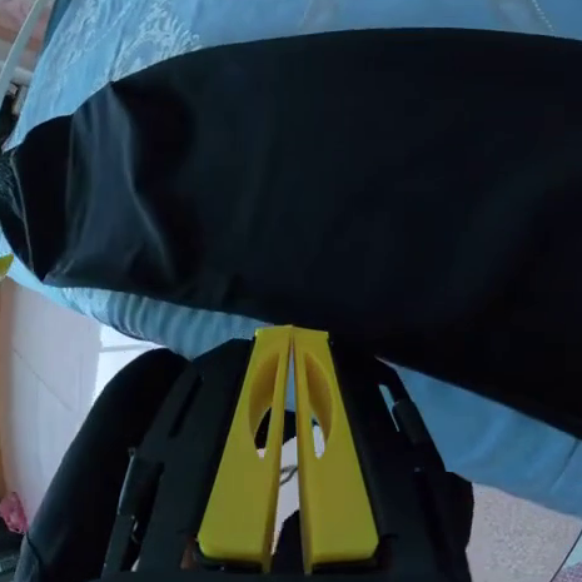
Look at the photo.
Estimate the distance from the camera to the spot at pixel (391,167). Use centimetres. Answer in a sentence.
I'd say 20.8 cm.
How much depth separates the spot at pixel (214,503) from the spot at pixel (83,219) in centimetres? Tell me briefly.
About 34.9 cm further away.
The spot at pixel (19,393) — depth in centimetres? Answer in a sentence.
It's roughly 207.7 cm from the lens.
